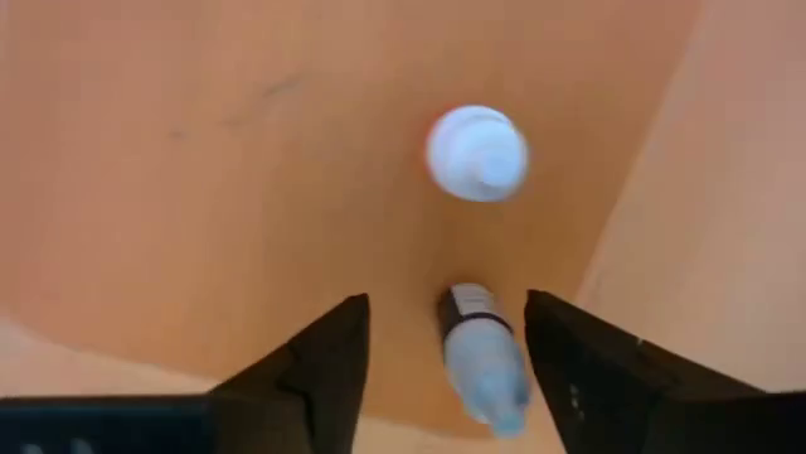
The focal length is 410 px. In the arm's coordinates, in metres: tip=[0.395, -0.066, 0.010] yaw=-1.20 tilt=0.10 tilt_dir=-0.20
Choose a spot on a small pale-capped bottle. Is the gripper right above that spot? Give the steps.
Small pale-capped bottle: pixel (479, 360)
Going straight down, the gripper lands at: (444, 302)
Offset right in the picture ≈ 0.004 m
Offset up in the picture ≈ 0.001 m
Picture right, in the arm's axes = (cos(yaw), sin(yaw)) = (cos(-1.20), sin(-1.20)) = (0.362, -0.932)
Picture up, in the arm's axes = (-sin(yaw), cos(yaw)) = (0.932, 0.362)
Move = offset right * picture right + offset up * picture up = 0.004 * (0.362, -0.932) + 0.001 * (0.932, 0.362) = (0.002, -0.003) m
Target = tip + move = (0.395, -0.066) + (0.002, -0.003) = (0.397, -0.069) m
Distance to move = sqrt(0.002^2 + (-0.003)^2) = 0.004 m
Lined up (within 0.02 m)? 0.004 < 0.02, so yes
